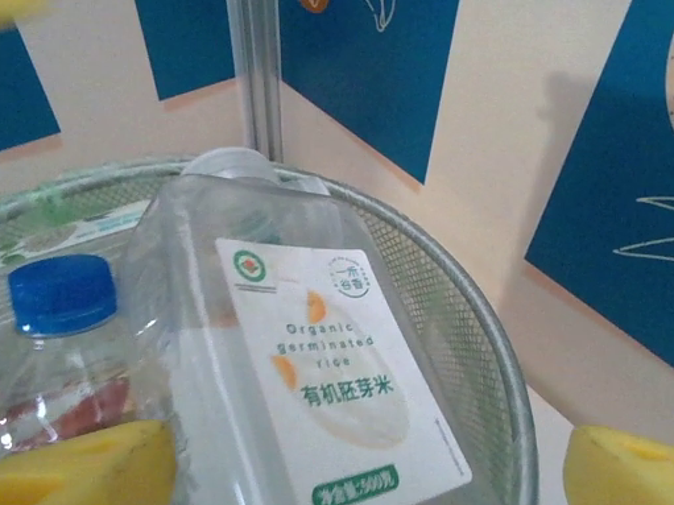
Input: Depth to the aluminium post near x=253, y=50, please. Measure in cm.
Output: 60.9 centimetres
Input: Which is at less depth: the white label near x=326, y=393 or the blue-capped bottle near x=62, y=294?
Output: the white label
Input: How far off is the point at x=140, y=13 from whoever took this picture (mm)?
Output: 527 millimetres
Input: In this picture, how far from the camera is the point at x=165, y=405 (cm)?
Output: 14.2 centimetres
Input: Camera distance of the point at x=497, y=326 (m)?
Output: 0.211 metres
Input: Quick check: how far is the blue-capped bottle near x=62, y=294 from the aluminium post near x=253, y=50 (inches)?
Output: 20.0 inches
